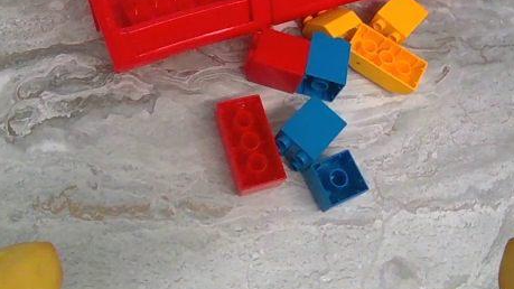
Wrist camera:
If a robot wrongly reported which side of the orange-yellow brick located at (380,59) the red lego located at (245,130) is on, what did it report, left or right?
right
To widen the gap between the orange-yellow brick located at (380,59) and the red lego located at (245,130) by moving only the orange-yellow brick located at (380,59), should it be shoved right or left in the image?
right
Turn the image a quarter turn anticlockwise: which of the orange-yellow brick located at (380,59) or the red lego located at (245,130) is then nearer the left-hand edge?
the orange-yellow brick
